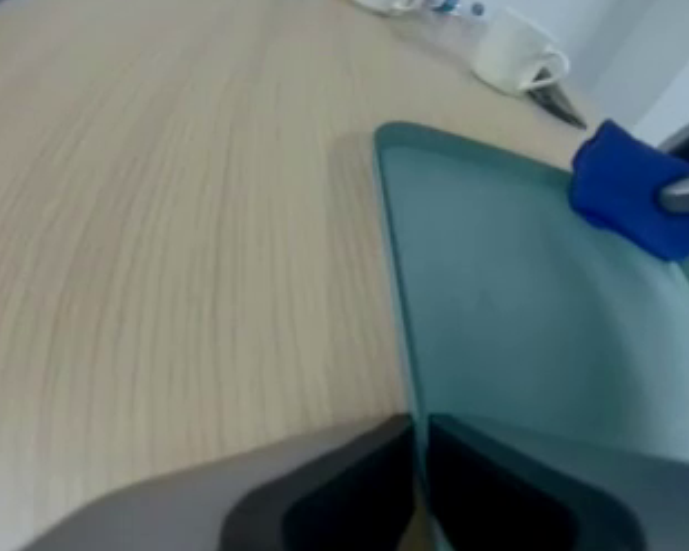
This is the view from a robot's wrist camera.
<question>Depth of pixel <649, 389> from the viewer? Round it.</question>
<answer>From the lens, pixel <649, 389> is about 0.14 meters away.</answer>
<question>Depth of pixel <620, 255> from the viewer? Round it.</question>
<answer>From the lens, pixel <620, 255> is about 0.21 meters away.</answer>
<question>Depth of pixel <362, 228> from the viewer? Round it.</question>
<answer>From the lens, pixel <362, 228> is about 0.15 meters away.</answer>
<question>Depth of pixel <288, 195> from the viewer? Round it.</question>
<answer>From the lens, pixel <288, 195> is about 0.15 meters away.</answer>
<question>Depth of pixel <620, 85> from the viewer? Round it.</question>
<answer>From the lens, pixel <620, 85> is about 0.75 meters away.</answer>
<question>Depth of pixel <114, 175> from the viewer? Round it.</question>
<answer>From the lens, pixel <114, 175> is about 0.13 meters away.</answer>
